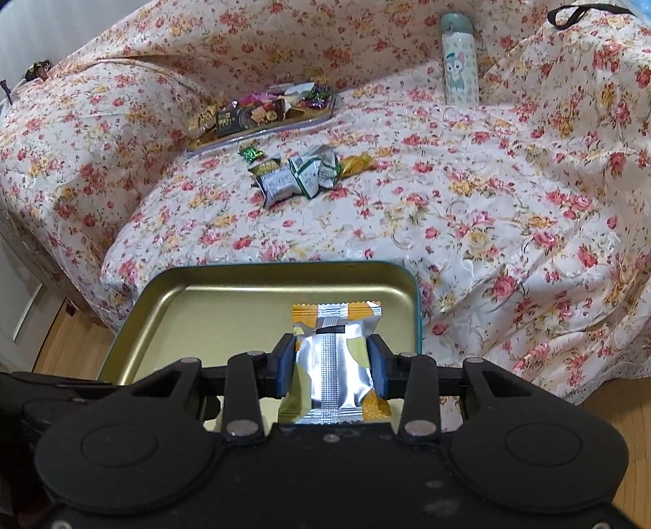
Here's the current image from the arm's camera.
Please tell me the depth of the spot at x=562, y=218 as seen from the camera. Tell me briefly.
Its depth is about 25.4 centimetres.
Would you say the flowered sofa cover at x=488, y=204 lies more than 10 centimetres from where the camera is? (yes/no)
Yes.
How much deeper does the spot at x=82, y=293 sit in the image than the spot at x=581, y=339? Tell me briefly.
The spot at x=82, y=293 sits 19.3 centimetres further back.
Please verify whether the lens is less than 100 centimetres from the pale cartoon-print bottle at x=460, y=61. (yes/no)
Yes.
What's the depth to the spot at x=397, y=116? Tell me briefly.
Somewhere near 45.6 centimetres.
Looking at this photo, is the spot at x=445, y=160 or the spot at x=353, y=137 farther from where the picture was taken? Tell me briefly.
The spot at x=353, y=137 is further.
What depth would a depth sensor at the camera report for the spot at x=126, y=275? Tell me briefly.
Roughly 36.1 centimetres.
